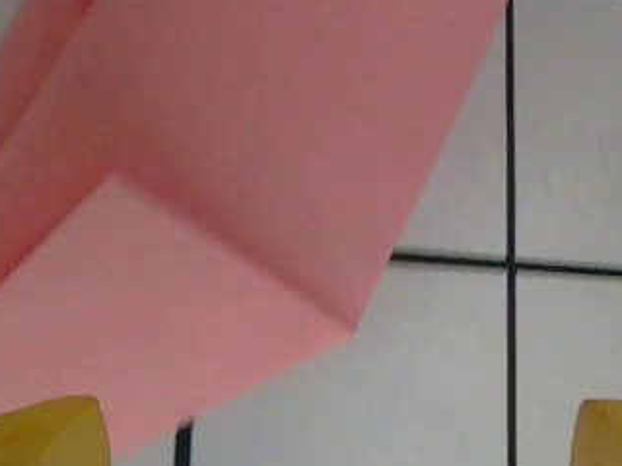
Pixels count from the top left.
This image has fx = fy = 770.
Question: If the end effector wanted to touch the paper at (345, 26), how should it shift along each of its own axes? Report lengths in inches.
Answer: 0.1 inches right, 0.8 inches up, 4.2 inches forward

